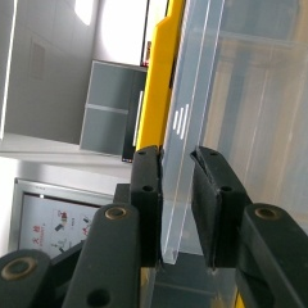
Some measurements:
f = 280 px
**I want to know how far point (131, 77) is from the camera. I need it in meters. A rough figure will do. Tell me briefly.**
It's 2.0 meters away.

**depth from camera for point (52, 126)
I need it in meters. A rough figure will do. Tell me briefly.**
About 3.0 meters from the camera.

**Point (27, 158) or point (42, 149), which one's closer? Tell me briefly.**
Point (27, 158) is in front.

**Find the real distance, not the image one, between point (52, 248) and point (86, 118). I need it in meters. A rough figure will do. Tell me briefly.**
Around 1.0 meters.

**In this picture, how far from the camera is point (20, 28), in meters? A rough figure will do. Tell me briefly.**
Roughly 2.5 meters from the viewpoint.

